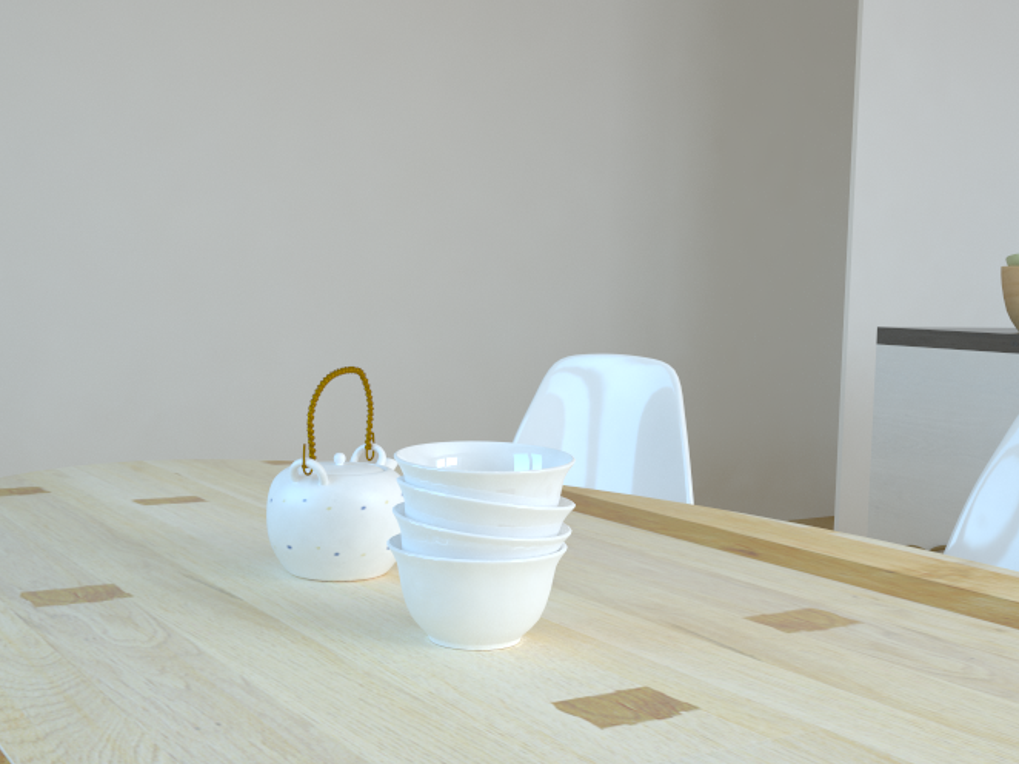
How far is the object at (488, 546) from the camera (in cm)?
114.9
